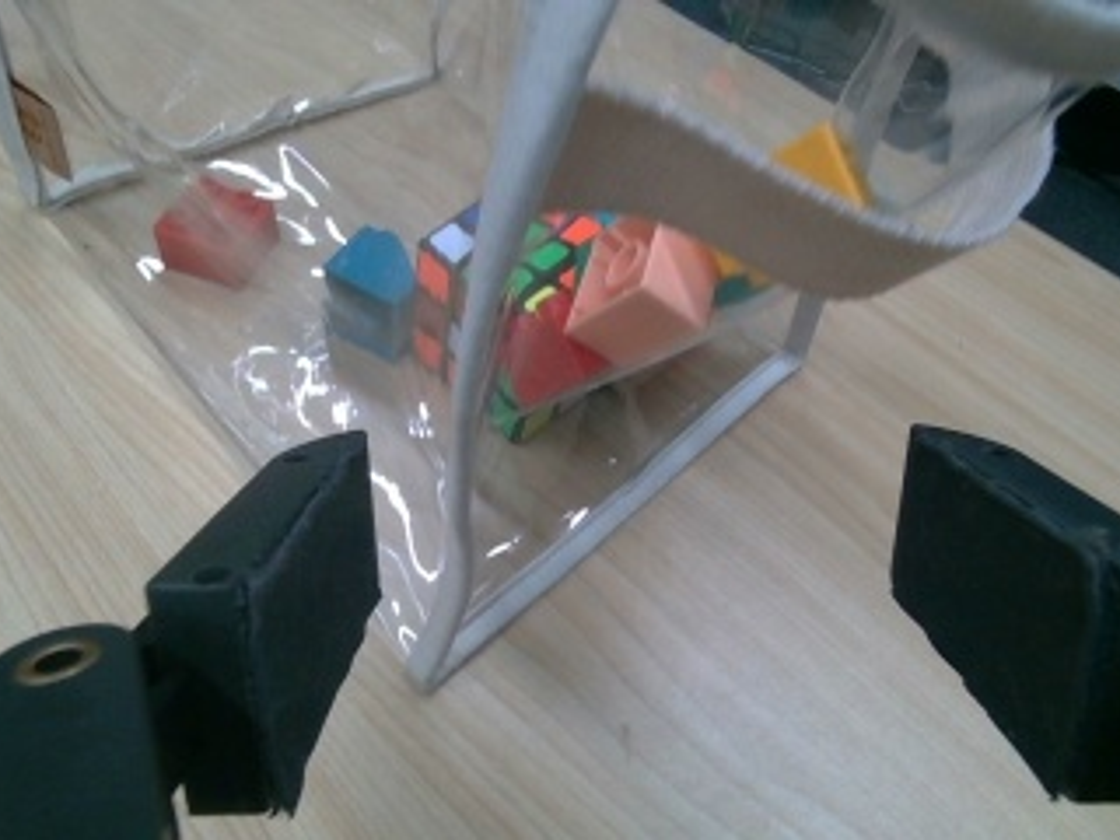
How much length does the puzzle cube at [369, 274] have?
=> 0.043 meters
Can I get the width of the puzzle cube at [369, 274]?
=> 0.030 meters
How much distance lies between the puzzle cube at [369, 274] and the brown tag at [36, 113], point to point?
=> 0.122 meters
